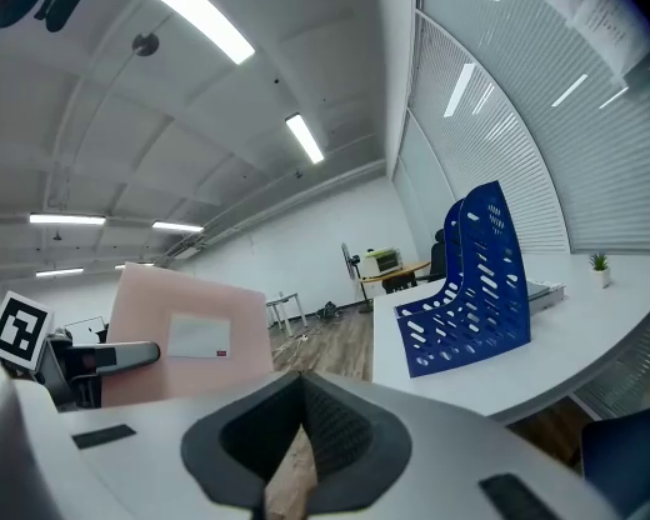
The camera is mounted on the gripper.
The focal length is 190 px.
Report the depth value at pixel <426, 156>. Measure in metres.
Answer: About 1.86 m
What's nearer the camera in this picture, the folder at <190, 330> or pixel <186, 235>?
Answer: The folder at <190, 330>
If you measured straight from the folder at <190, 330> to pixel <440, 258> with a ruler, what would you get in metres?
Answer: About 2.00 m
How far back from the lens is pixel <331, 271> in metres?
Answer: About 4.26 m
